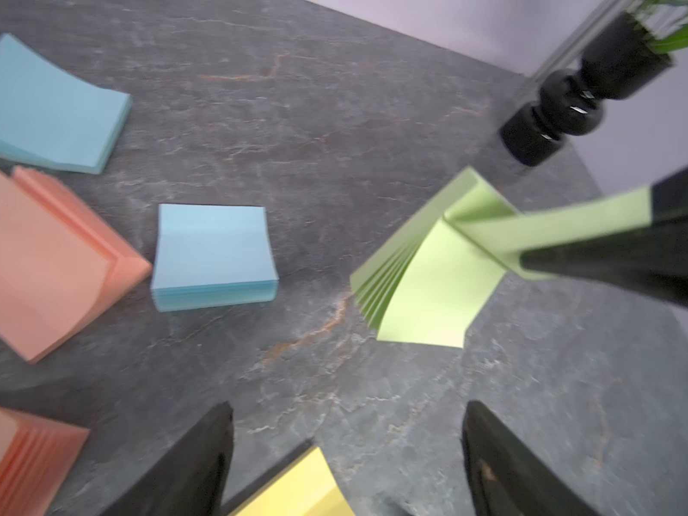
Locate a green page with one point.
(551, 228)
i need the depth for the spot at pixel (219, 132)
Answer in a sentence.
The image puts the spot at pixel (219, 132) at a depth of 27.4 centimeters.
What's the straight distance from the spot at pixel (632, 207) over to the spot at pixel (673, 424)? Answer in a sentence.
From the spot at pixel (632, 207) to the spot at pixel (673, 424) it is 48.8 centimeters.
